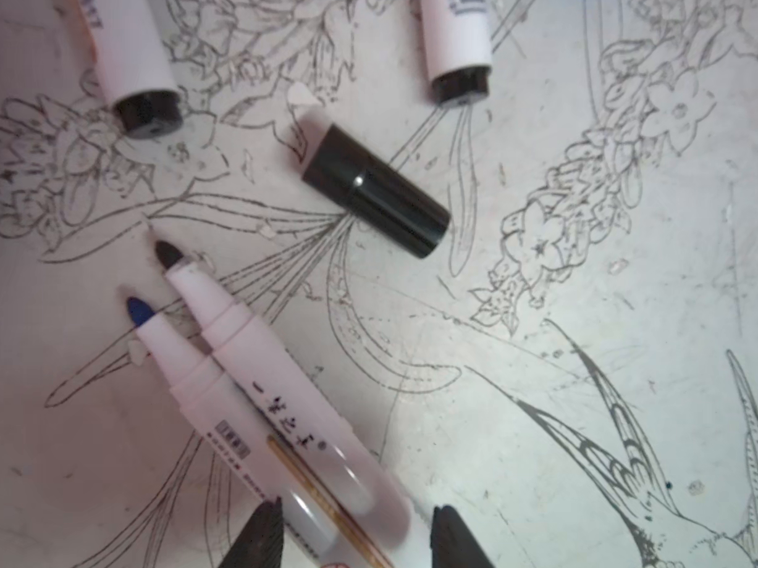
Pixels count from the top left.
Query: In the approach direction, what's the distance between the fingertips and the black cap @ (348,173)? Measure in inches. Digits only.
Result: 1.2
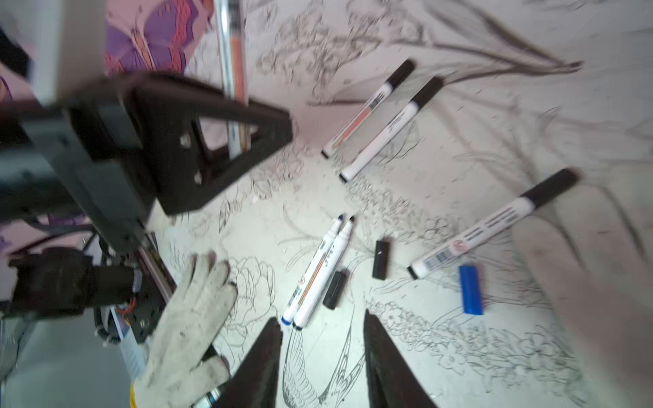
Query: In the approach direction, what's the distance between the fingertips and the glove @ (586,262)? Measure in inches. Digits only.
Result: 2.4
